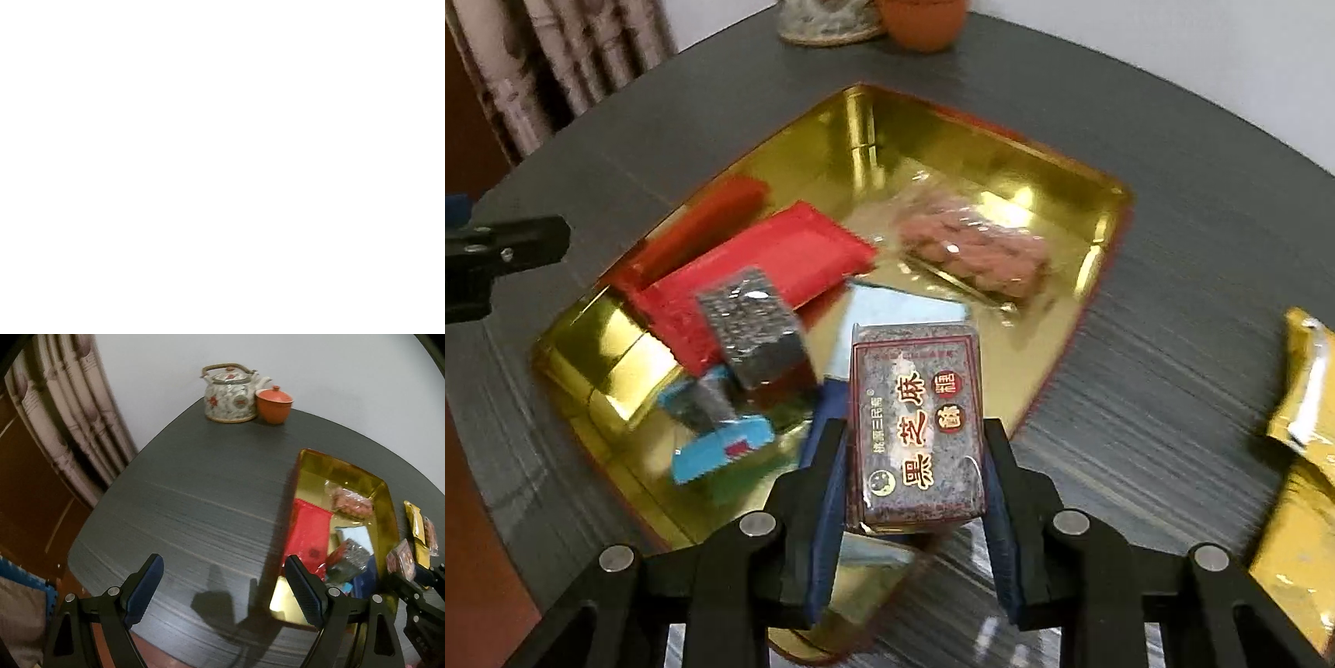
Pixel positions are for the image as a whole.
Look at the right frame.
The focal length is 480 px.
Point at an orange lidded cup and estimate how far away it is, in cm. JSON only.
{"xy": [921, 1], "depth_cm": 33.1}
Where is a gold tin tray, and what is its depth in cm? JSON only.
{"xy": [993, 148], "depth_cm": 24.3}
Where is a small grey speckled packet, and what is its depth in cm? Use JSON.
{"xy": [756, 338], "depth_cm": 15.2}
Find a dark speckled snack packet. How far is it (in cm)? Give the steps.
Location: (919, 424)
Opposite edges: (850, 431), (981, 424)
Span in pixels = √((981 − 850)² + (431 − 424)²) = 131 px
True span ≈ 3.0 cm
Depth = focal length × true span / span in pixels = 480 × 3.0 / 131 = 11.0 cm
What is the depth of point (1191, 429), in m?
0.19
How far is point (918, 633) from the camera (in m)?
0.15
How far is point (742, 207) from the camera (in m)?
0.24
